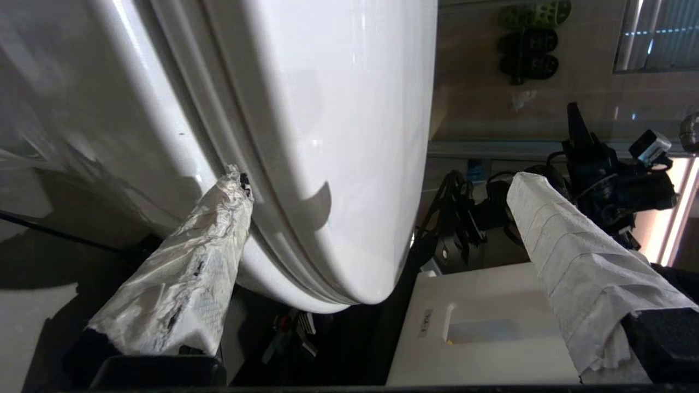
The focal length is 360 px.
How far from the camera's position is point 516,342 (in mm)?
334

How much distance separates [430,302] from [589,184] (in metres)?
0.378

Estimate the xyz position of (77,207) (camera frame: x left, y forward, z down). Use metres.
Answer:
(0.388, 0.500, 0.005)

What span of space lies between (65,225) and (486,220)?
0.646 m

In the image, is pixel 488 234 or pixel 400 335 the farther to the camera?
pixel 488 234

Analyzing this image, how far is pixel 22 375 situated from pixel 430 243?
542mm

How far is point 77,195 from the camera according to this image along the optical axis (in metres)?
0.500

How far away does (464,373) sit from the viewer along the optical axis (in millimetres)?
333

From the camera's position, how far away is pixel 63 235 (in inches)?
18.60

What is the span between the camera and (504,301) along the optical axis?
38.0 cm

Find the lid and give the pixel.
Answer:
[327, 136]

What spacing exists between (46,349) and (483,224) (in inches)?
25.91

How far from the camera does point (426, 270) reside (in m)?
0.504

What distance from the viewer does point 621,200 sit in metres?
0.582

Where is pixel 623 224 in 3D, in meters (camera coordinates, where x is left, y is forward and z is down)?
(-0.476, 0.607, 0.037)

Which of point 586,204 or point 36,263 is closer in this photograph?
point 36,263

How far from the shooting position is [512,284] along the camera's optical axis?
393 millimetres
